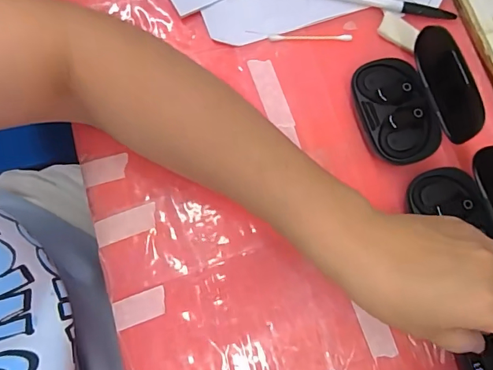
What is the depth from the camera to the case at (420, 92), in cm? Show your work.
Edge pixels: (359, 125), (471, 72)
Real size across the line of sight ≈ 9.5 cm
Size in pixels = √((471 − 359)² + (125 − 72)²) = 124 px
Focal length ≈ 430 px
Distance = focal length × real size ÷ size in pixels = 430 × 9.5 ÷ 124 = 32.9 cm
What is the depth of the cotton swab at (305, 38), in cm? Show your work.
Edge pixels: (268, 37), (353, 37)
Real size across the line of sight ≈ 7.3 cm
Size in pixels = 353 − 268 = 85 px
Distance = focal length × real size ÷ size in pixels = 430 × 7.3 ÷ 85 = 36.9 cm
